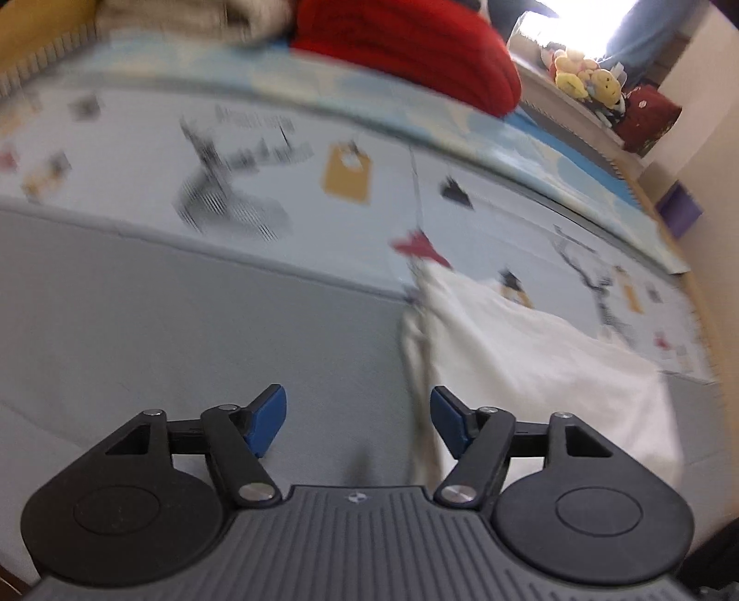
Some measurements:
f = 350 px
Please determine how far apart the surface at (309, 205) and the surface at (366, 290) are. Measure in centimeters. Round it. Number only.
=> 12
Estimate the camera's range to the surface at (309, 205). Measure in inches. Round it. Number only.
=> 15
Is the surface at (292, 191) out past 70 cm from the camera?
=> No
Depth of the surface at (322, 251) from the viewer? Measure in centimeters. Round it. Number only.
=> 34
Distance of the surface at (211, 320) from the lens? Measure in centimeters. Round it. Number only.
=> 27
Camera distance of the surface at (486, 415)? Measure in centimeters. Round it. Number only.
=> 10
